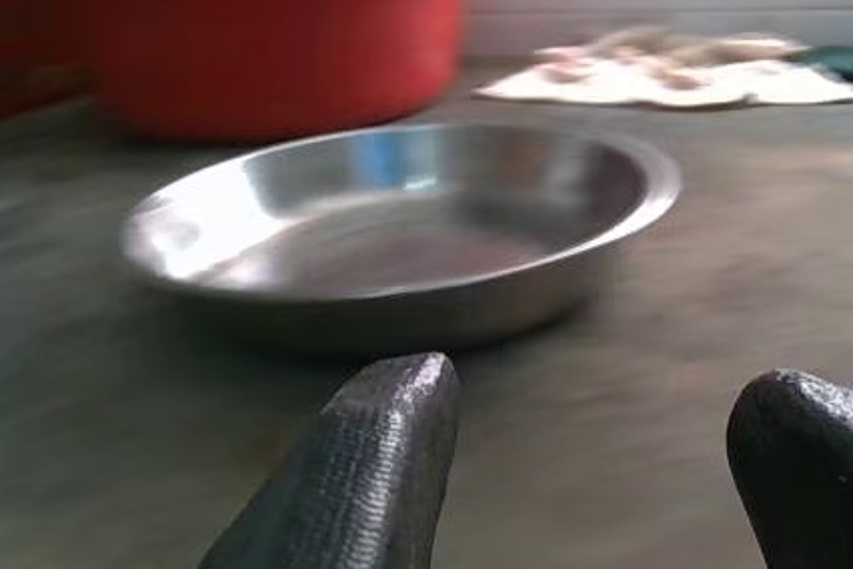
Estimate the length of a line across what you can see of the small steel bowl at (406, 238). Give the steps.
Physical size: about 14.7 cm
Edge pixels: (130, 263), (659, 216)
Size in the image = sqrt((659 - 130)^2 + (263 - 216)^2) = 531 px
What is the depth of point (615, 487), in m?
0.17
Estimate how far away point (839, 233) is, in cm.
29.7
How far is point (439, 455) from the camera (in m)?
0.09
